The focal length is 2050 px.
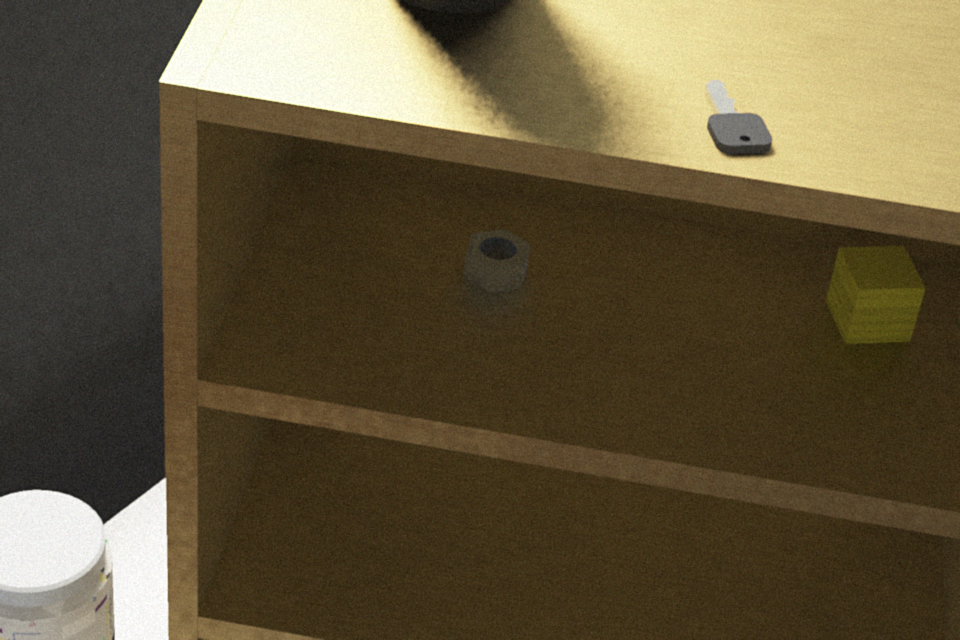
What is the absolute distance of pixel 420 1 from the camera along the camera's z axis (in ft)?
2.612

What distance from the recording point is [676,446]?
0.820 m

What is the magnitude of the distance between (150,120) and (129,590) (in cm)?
32.1

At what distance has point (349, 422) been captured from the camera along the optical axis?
82.7 centimetres

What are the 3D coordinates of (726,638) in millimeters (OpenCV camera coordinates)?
(112, 144, 930)

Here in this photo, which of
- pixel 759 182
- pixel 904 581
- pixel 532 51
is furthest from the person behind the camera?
pixel 904 581

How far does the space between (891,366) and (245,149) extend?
0.287 meters

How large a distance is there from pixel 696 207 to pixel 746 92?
0.167 m

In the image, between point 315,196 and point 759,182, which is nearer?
point 759,182

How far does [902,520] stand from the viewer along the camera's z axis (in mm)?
811

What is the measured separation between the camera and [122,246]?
4.711 ft

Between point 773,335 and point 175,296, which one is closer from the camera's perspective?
point 175,296

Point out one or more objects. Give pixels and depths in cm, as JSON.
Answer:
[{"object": "key", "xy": [735, 125], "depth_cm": 74.4}, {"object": "nut", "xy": [496, 260], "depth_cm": 88.3}]

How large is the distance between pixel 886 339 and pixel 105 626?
0.502 metres

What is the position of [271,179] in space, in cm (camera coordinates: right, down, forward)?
(-9.3, -6.2, 91.2)

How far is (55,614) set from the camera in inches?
43.98

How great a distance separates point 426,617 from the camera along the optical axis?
0.925 m

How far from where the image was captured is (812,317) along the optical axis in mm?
893
